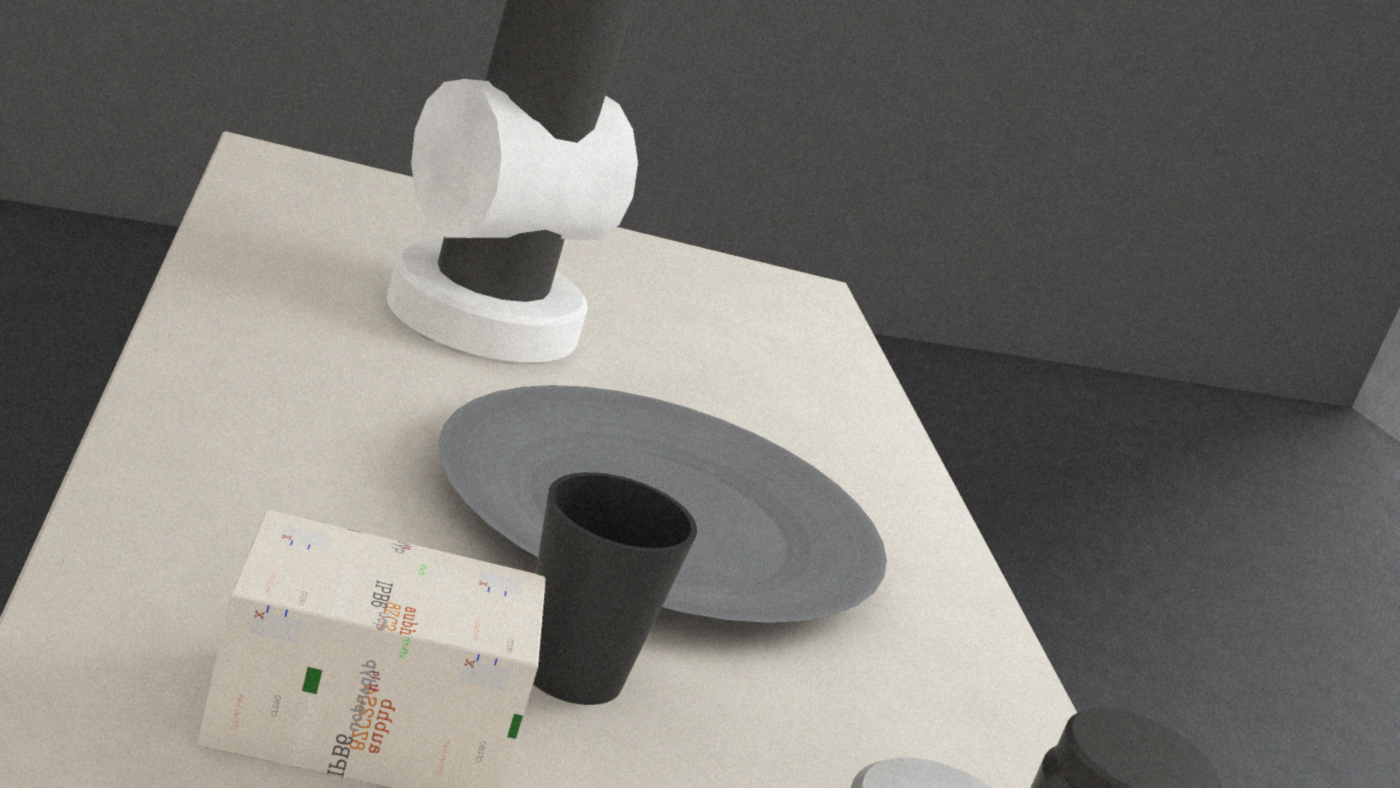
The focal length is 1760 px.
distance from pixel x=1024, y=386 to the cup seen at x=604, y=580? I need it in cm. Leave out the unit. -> 328.8
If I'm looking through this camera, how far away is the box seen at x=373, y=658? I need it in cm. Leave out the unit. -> 69.8
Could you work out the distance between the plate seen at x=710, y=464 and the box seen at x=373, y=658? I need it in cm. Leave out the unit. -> 42.2
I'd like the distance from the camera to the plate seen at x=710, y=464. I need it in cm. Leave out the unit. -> 109.3
